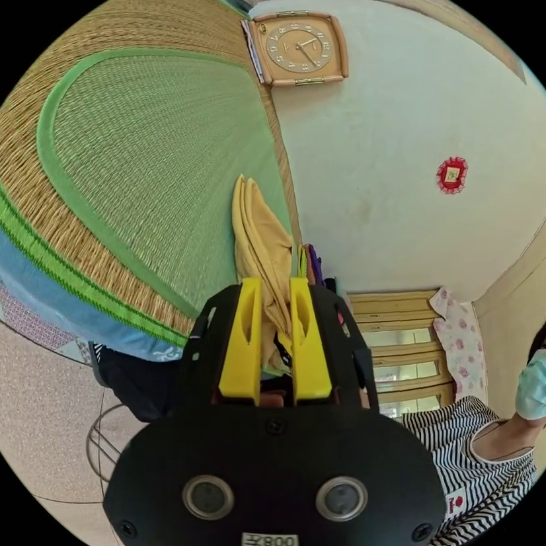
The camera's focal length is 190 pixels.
| depth to the point at <205, 219> | 28.6 cm |
| the point at <160, 245> camera distance | 19.0 cm |
| viewer distance to the point at <392, 297> | 209.4 cm |
| d(the point at <359, 293>, the point at <205, 219>) | 237.6 cm |
| the point at <250, 172> ↔ the point at <392, 297> distance | 233.9 cm |
| the point at <250, 172> depth estimate | 48.8 cm |
| depth to the point at <359, 293> | 228.2 cm |
